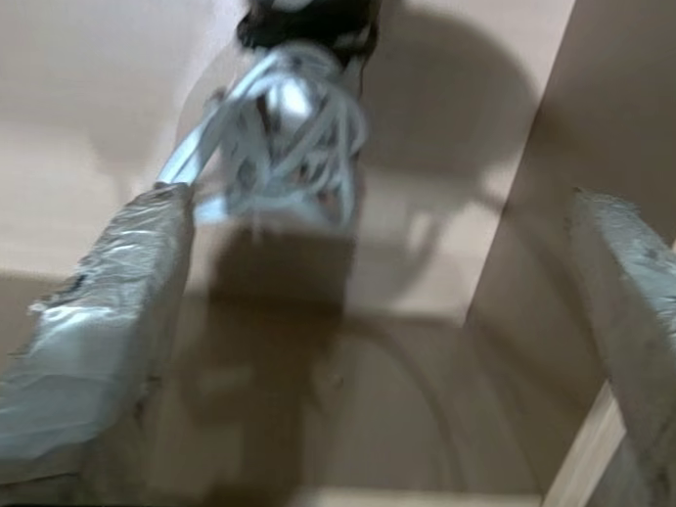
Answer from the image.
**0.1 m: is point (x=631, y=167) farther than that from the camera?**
yes

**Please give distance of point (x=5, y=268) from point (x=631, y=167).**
Roughly 0.273 m.

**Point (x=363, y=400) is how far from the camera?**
Roughly 0.279 m.

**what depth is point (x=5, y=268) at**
That's 0.297 m.

